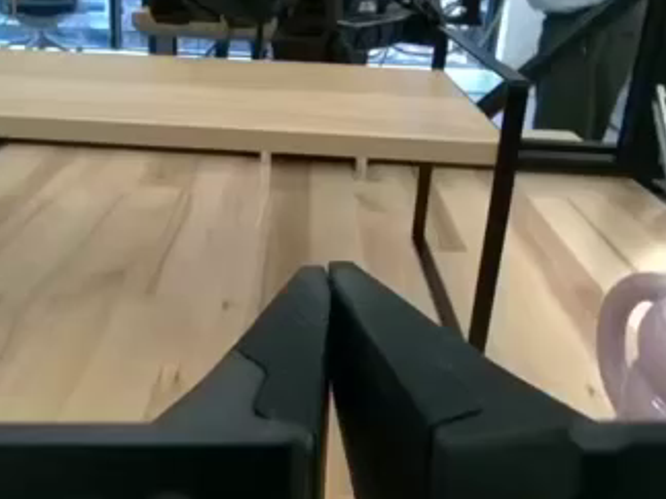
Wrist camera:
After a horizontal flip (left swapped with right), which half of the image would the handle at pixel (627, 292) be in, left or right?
left
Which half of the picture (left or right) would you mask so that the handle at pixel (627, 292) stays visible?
left
